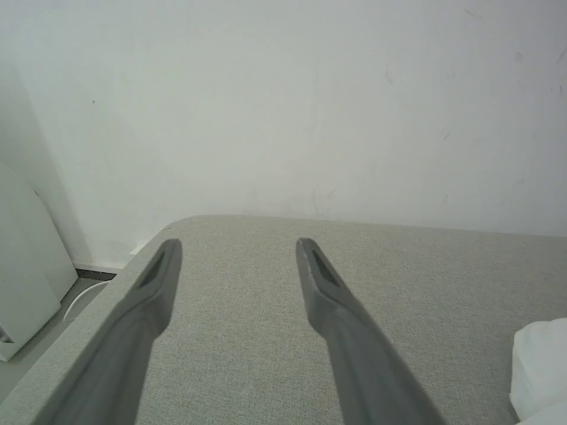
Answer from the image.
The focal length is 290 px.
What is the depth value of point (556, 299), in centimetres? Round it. 33 centimetres
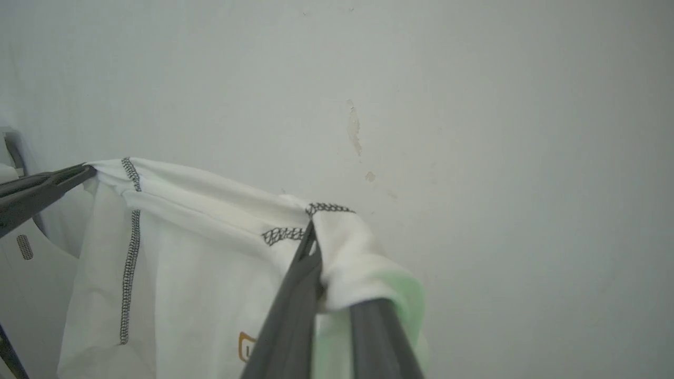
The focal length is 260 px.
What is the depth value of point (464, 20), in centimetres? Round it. 35 centimetres
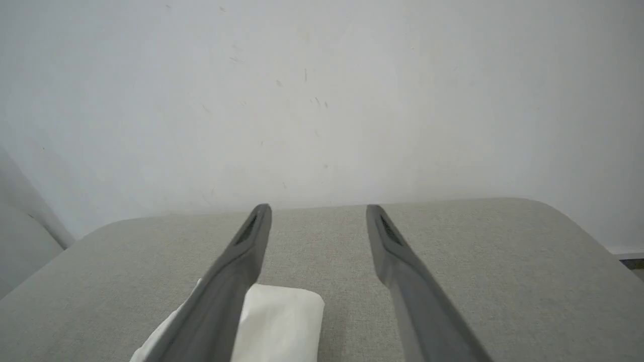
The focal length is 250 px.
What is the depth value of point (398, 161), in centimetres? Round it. 60 centimetres
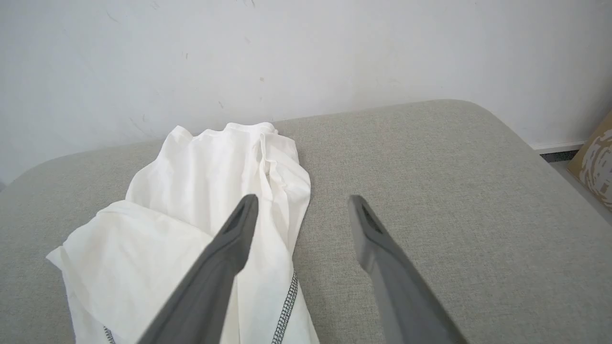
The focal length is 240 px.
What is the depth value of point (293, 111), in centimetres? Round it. 62 centimetres
